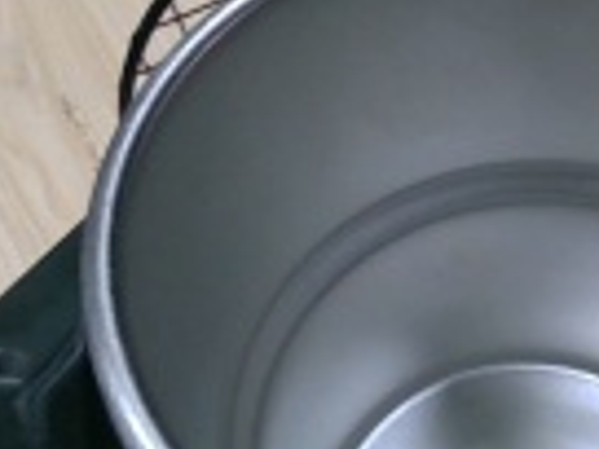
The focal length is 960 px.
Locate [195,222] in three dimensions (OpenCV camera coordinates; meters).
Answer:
(-0.008, 0.000, 0.079)

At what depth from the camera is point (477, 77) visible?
8.9cm

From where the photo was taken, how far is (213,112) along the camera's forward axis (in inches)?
3.08

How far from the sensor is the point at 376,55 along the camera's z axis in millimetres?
86

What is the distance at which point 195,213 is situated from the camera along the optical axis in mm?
79

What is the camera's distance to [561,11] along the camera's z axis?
83mm

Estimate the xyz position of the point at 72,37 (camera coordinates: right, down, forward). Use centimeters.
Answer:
(-10.4, -8.9, 47.0)

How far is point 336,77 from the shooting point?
85 mm

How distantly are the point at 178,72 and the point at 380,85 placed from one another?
0.070 ft

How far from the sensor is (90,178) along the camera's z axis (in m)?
0.418

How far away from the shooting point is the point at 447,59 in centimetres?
8.8

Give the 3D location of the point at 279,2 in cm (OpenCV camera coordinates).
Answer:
(-0.1, -1.8, 7.8)

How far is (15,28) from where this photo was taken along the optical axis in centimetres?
47.9
